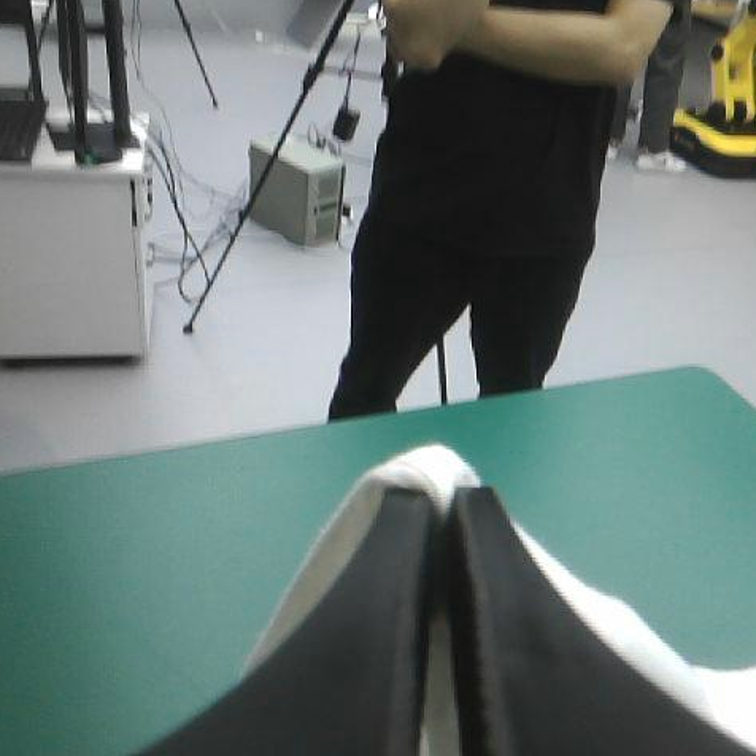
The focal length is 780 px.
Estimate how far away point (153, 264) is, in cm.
259.8
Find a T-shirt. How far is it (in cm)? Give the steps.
Location: (489, 156)
Endpoints: (380, 138), (601, 173)
Apparent span = √((601 - 380)² + (173 - 138)²) = 224 px
True span ≈ 35.7 cm
Distance from the camera = focal length × true span / apparent span = 780 × 35.7 / 224 = 124.3 cm
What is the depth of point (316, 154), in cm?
283.9
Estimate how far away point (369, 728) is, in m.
0.061
